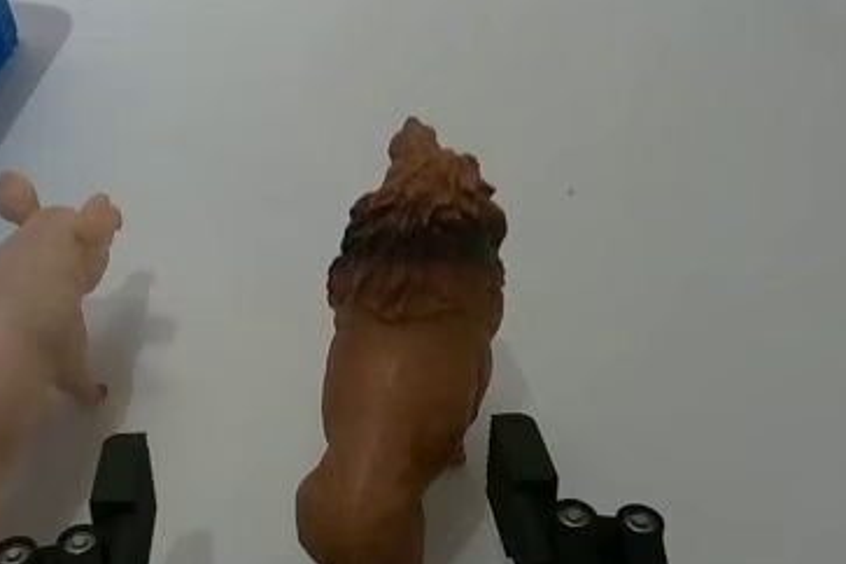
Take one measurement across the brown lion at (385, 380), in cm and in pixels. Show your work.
True span ≈ 3.1 cm
Edge pixels: (325, 372), (484, 395)
Span in pixels = √((484 - 325)² + (395 - 372)²) = 161 px
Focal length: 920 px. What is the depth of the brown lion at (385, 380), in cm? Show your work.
Depth = focal length × true span / span in pixels = 920 × 3.1 / 161 = 17.7 cm
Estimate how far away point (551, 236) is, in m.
0.25
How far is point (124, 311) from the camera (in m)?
0.24
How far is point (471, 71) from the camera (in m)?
0.29
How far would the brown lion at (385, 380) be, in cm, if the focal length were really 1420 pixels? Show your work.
Depth = focal length × true span / span in pixels = 1420 × 3.1 / 161 = 27.3 cm
